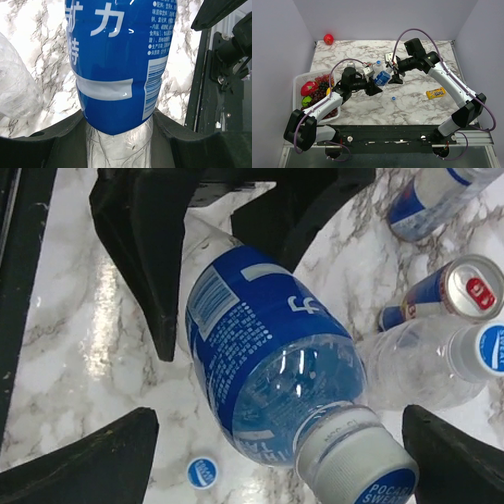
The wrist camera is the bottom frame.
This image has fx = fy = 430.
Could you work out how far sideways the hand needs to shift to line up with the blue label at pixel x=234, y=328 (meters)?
Roughly 0.016 meters to the left.

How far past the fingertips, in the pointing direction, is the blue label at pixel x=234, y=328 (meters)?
Around 0.029 meters forward.

